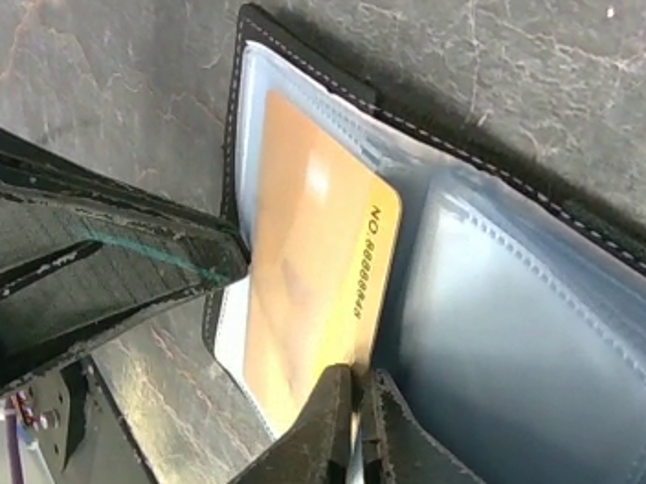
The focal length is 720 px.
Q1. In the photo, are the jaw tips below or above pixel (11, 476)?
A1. Above.

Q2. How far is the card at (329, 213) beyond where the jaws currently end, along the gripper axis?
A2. 2.6cm.

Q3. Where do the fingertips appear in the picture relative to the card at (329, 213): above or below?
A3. Below.

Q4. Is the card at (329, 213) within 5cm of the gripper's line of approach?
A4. Yes.

